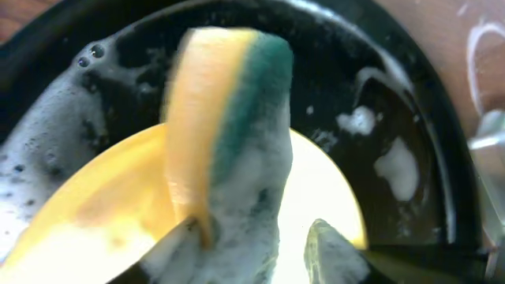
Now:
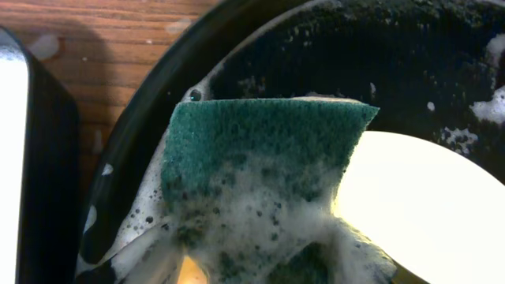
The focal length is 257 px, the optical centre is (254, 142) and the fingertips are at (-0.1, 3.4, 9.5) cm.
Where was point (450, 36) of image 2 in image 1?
[334, 60]
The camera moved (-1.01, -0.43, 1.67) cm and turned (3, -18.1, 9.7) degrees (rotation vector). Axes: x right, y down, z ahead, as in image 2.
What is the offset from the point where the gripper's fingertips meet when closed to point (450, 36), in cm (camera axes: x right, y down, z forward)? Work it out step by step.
Match in image 1: (334, 60)
Lens distortion: small
With the camera's turn undone = (334, 60) rotated by (-3, 18.1, -9.7) degrees = (416, 42)
Parallax in x = 416 - 450 = -34 px
Pixels from centre = 416 - 254 = 162 px
Depth = (focal length × move right - pixels from centre × move ahead) / parallax = (257 × (-1.01) - 162 × 1.67) / (-34) = (-259.57 - 270.54) / (-34) = -530.11 / (-34) = 15.6 cm
Right of the camera = (x - centre x) × depth / focal length = (450 - 254) × 15.6 / 257 = 11.9 cm
Down from the camera = (y - centre y) × depth / focal length = (36 - 142) × 15.6 / 257 = -6.4 cm
Offset = (right, down, depth) - fingertips = (11.9, -6.4, 15.6) - (-0.1, 3.4, 9.5) = (12.0, -9.8, 6.1) cm
Would closing now pinch that exact spot? no
